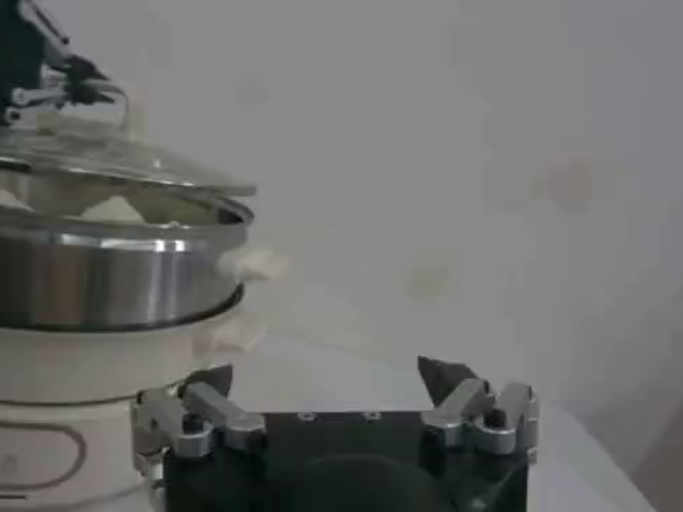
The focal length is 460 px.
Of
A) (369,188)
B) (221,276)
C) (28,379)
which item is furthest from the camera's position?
(369,188)

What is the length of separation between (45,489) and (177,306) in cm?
15.6

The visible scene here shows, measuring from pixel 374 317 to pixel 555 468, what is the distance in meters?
0.311

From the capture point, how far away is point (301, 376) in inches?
24.21

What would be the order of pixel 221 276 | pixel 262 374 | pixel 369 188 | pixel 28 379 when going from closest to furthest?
1. pixel 28 379
2. pixel 221 276
3. pixel 262 374
4. pixel 369 188

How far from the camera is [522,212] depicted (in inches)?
26.97

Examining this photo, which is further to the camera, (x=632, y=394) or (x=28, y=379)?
(x=632, y=394)

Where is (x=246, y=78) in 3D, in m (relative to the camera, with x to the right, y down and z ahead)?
(-0.142, -0.265, 0.672)

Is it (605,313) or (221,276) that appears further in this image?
(605,313)

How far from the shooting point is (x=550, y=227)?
688 mm

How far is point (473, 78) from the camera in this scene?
2.137 feet

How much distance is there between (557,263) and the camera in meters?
0.698

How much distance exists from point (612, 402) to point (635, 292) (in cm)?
18.0

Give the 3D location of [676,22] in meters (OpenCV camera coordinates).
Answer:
(0.434, -0.302, 0.624)

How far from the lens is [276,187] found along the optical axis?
2.296 ft

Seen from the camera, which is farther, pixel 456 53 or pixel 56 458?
pixel 456 53

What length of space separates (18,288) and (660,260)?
784 mm

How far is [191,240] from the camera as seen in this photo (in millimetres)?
314

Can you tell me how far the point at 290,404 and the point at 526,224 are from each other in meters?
0.428

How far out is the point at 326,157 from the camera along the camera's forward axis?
0.686 meters

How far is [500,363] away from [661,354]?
0.235 meters

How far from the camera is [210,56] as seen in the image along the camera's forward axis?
668 mm

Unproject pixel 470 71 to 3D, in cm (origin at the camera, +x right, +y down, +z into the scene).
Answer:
(18.0, -25.7, 65.0)
